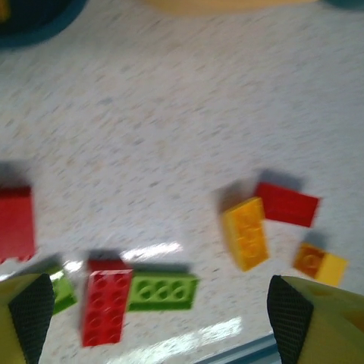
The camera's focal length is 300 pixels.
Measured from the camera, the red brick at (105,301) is 8.6 in away.
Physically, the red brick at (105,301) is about 2.4 in in length.
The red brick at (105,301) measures 1.3 in across.
